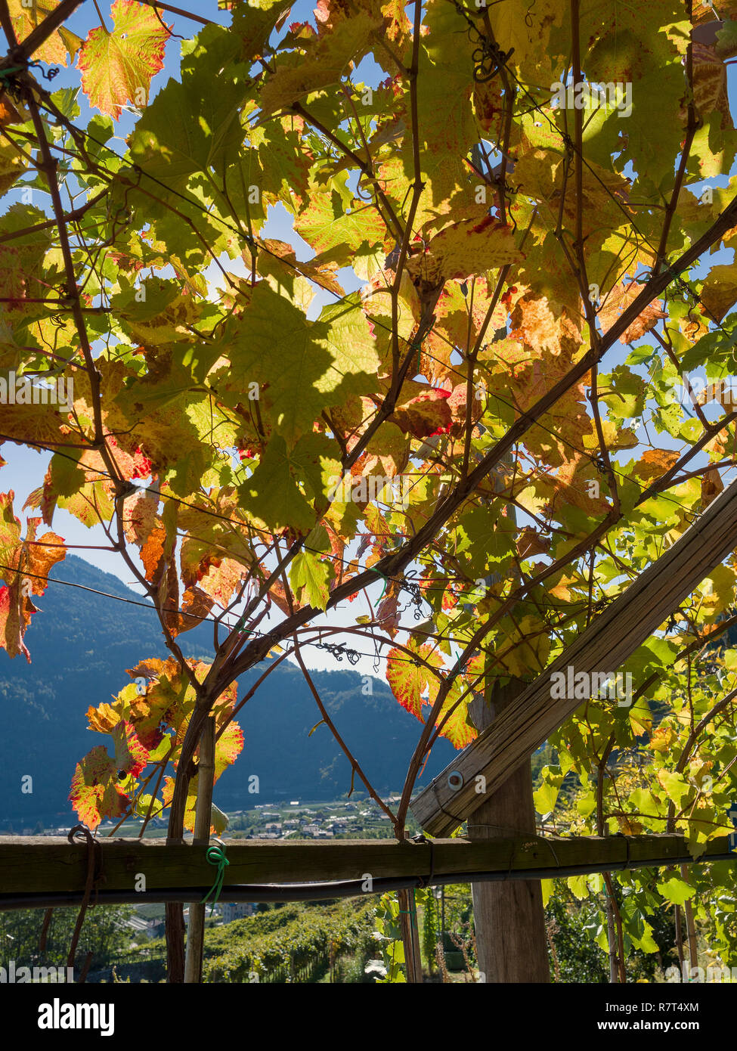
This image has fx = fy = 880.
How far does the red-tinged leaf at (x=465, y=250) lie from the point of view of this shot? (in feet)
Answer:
2.7 feet
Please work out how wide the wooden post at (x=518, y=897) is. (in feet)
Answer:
0.3 feet
